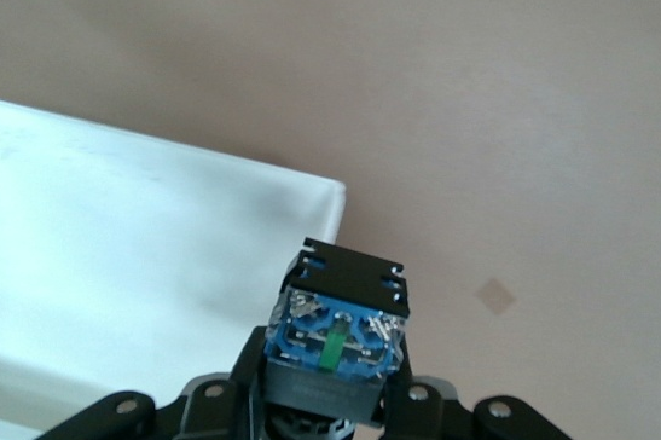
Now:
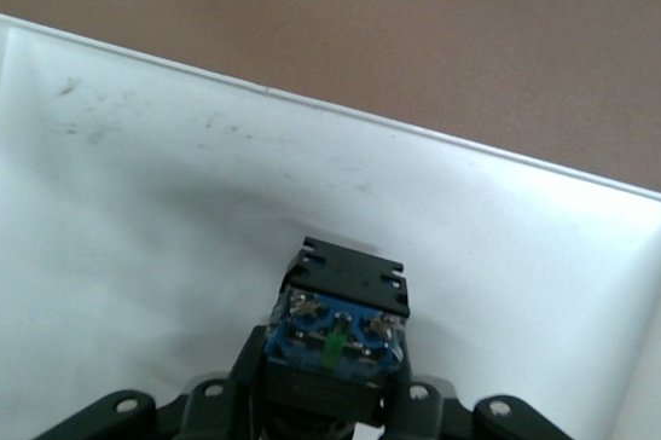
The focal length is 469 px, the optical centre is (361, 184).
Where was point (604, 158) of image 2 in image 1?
[397, 154]
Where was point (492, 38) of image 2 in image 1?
[311, 70]
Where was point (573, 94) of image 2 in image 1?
[371, 109]
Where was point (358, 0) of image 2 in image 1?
[215, 48]
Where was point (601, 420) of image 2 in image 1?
hidden
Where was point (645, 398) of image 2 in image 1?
hidden
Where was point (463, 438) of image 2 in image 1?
on the gripper
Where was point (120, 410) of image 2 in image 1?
on the gripper
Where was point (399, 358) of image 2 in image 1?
on the gripper
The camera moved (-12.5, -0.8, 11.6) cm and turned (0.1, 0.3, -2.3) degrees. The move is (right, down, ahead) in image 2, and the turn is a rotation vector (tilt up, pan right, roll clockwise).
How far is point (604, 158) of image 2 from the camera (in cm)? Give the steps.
Same point in image 1: (397, 154)
Lens distortion: small
Corrected for the turn = (397, 154) rotated by (-0.1, -0.3, 2.3) degrees = (396, 156)
Shift in x = 396 - 604 = -208 px
Pixels from centre = 396 - 361 = 35 px
Depth = (focal length * move right - pixels from centre * move ahead) / shift = (469 * (-12.5) - 35 * 11.6) / (-208) = (-5862.5 - 406) / (-208) = -6268.5 / (-208) = 30.1 cm
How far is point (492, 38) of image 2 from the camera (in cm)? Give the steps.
Same point in image 1: (311, 70)
Lens distortion: small
Corrected for the turn = (311, 70) rotated by (-0.1, -0.3, 2.3) degrees = (313, 69)
Shift in x = 313 - 492 = -179 px
Pixels from centre = 313 - 361 = -48 px
Depth = (focal length * move right - pixels from centre * move ahead) / shift = (469 * (-12.5) - (-48) * 11.6) / (-179) = (-5862.5 - (-556.8)) / (-179) = -5305.7 / (-179) = 29.6 cm
